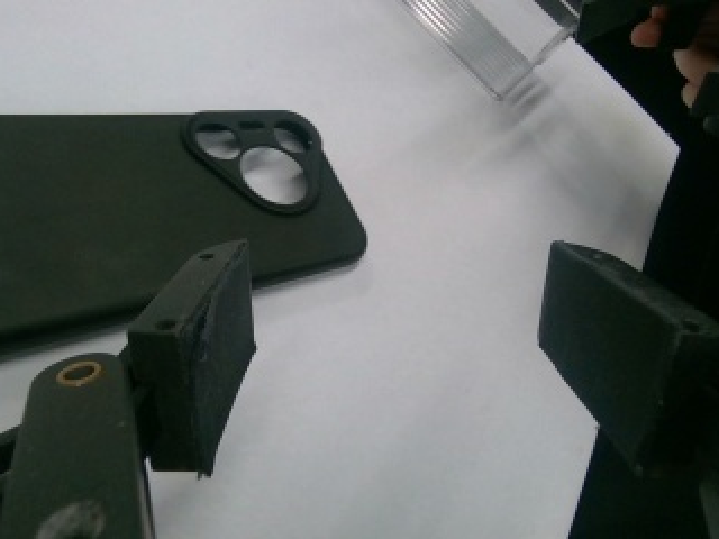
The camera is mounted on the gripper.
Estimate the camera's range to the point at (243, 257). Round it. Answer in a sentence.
That's 4 inches.
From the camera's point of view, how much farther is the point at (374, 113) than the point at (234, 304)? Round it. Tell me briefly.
Roughly 7 inches.
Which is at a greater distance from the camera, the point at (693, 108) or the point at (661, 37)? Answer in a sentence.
My answer is the point at (661, 37).
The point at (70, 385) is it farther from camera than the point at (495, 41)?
no
